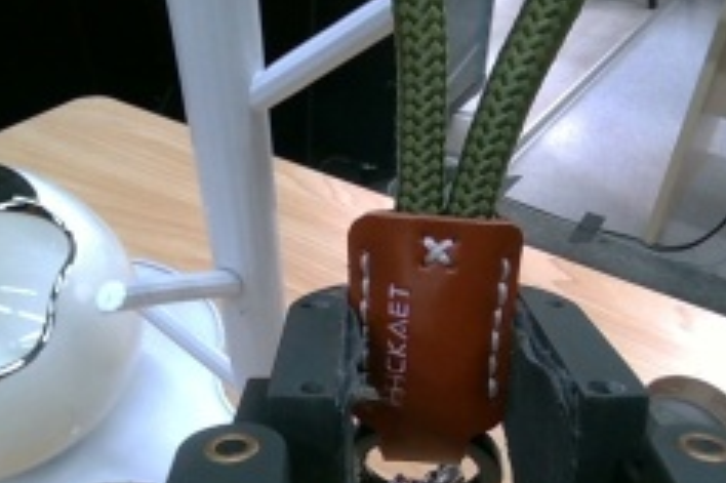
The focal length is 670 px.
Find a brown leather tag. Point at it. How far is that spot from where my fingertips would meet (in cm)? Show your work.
Where the fingertips would meet: at (426, 358), depth ≈ 11.2 cm
Brown leather tag: at (432, 263), depth ≈ 9.1 cm
Forward = object depth − fingertip depth = 9.1 − 11.2 = -2.1 cm
Right of the fingertips ≈ -0.1 cm
Down from the fingertips ≈ -1.5 cm
Straight-line distance = √(forward² + right² + down²) = √((-2.1)² + (-0.1)² + (-1.5)²) = 2.6 cm
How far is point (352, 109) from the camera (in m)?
1.471
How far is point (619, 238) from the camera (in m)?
1.477
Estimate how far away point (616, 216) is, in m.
1.536
